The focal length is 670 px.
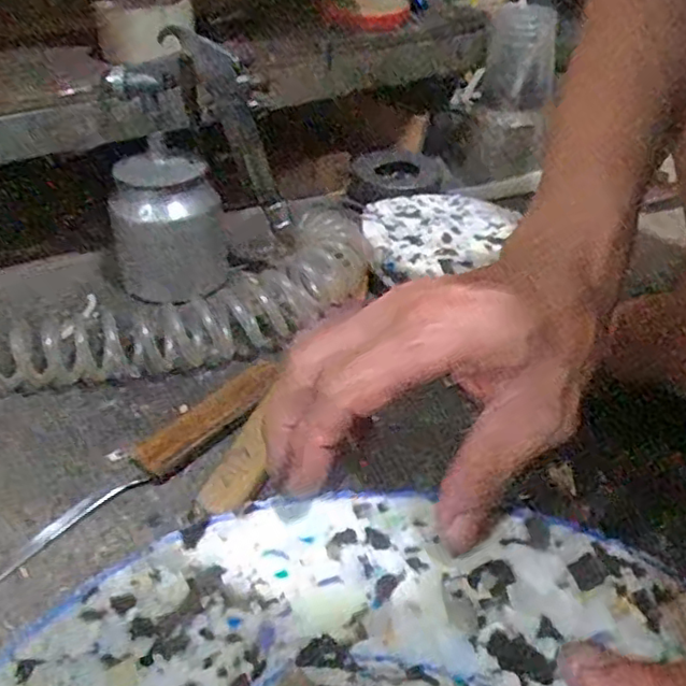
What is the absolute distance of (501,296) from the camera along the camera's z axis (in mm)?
245

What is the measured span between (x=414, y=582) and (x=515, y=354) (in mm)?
89

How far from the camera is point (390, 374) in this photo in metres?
0.231

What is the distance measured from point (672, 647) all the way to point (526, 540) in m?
0.057

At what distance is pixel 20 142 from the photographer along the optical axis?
0.575 m

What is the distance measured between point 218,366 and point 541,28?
54.9 cm

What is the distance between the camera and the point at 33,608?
0.392 meters

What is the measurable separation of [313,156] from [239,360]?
0.332 m

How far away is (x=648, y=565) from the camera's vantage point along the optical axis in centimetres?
24.1

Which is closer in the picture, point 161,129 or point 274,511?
point 274,511

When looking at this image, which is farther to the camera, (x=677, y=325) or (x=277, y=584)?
(x=677, y=325)

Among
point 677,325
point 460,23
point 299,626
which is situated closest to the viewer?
point 299,626

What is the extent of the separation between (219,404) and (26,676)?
30.5cm

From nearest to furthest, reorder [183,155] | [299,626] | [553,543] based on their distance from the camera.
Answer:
1. [299,626]
2. [553,543]
3. [183,155]

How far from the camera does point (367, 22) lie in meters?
0.720

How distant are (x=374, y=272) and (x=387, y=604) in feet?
1.457

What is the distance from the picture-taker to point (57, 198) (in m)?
0.651

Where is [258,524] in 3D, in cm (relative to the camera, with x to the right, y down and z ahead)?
(-3.3, 7.0, 25.7)

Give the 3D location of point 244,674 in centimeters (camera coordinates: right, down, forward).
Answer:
(-3.1, 10.5, 21.1)

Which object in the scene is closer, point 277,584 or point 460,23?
point 277,584

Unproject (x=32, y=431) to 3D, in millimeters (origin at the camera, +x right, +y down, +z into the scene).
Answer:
(-234, 67, 502)

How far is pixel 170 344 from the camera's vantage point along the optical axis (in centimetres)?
56.4

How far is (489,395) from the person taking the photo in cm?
24.5
